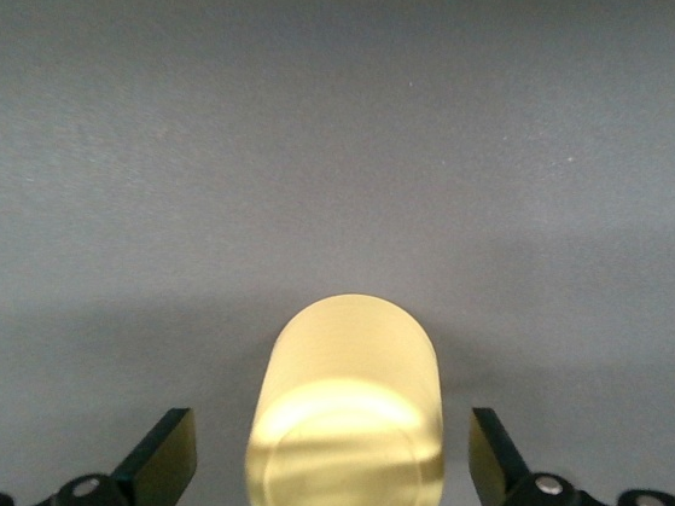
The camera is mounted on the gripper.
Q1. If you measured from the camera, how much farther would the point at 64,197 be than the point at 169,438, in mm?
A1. 70 mm

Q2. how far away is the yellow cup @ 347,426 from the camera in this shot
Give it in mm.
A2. 126 mm

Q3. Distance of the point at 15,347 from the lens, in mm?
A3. 211 mm

